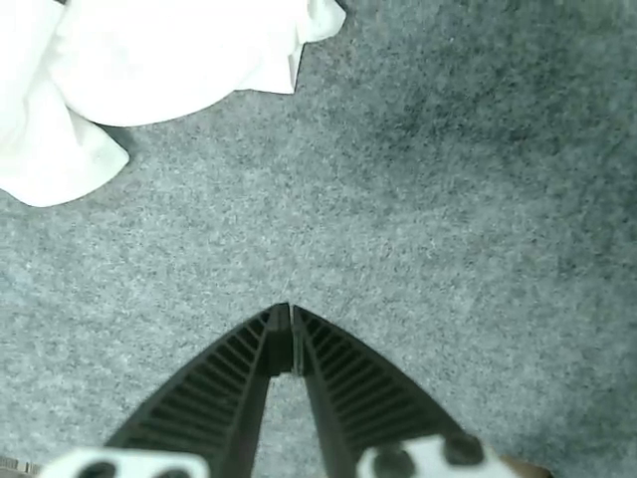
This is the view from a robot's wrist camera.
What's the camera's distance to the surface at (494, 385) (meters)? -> 0.221
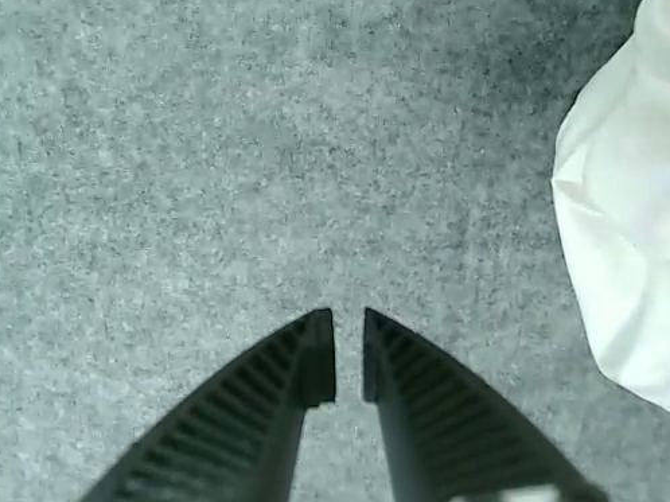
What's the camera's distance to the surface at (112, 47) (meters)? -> 0.227
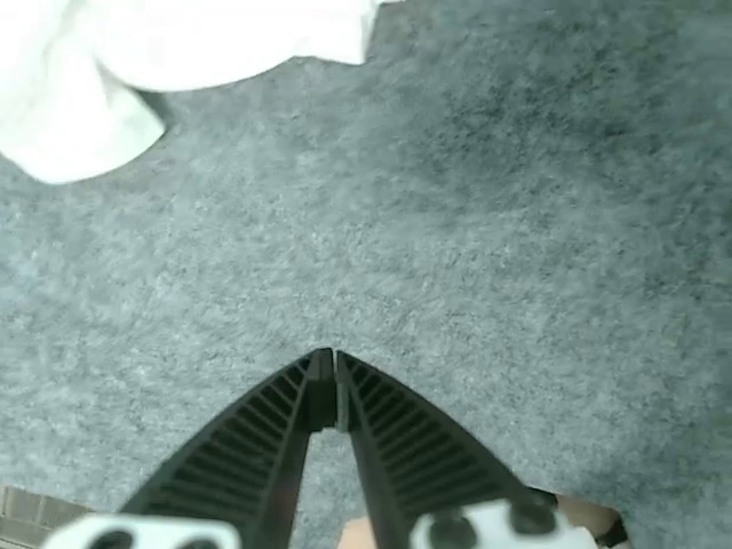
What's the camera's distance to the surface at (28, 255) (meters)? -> 0.206
